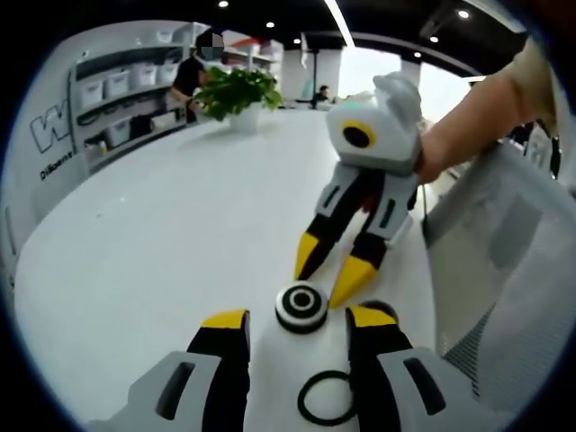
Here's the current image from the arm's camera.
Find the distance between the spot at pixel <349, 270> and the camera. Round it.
~14 cm
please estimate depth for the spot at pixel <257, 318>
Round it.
~15 cm
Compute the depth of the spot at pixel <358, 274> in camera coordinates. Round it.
~14 cm
